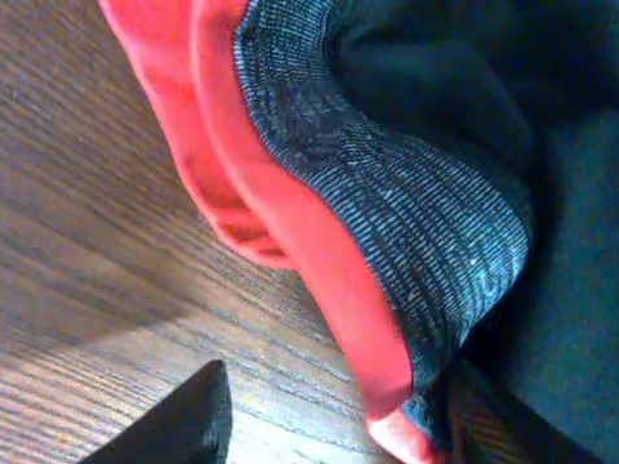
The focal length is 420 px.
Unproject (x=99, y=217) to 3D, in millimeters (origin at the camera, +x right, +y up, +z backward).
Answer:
(-51, 4, -105)

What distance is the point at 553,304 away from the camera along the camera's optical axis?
0.282 feet

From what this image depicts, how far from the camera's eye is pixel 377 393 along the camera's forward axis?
78 mm

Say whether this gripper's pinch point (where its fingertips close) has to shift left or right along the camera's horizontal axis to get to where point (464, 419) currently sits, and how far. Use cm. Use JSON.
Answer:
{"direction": "right", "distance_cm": 2.4}

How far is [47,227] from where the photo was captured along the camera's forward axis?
10.1 centimetres

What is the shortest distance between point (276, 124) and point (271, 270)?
5.2 centimetres

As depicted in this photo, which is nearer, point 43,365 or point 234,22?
point 234,22

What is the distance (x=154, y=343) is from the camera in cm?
11.1

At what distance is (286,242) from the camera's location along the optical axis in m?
0.073

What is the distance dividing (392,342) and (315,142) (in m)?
0.040

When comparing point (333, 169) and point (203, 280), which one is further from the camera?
point (203, 280)

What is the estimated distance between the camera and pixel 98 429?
10.7 centimetres

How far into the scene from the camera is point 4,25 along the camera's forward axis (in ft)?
0.318

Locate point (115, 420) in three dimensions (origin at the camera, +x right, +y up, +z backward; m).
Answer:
(-0.048, -0.047, -0.108)

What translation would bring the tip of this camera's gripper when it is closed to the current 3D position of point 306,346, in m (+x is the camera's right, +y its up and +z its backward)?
(-0.008, -0.001, -0.034)

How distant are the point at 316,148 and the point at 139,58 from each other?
0.144 ft

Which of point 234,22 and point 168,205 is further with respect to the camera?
point 168,205

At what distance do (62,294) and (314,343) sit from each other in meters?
0.068

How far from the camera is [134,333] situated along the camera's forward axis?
0.109 metres

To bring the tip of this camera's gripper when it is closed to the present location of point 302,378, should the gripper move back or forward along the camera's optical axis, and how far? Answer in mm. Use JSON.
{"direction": "forward", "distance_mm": 33}

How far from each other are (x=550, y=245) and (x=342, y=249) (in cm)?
4.8

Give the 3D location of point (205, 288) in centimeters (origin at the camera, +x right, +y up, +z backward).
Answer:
(-2.8, -1.5, -11.6)

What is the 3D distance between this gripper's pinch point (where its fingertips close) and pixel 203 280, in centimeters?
4.6

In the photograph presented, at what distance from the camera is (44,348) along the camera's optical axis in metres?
0.102

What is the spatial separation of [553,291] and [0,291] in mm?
122
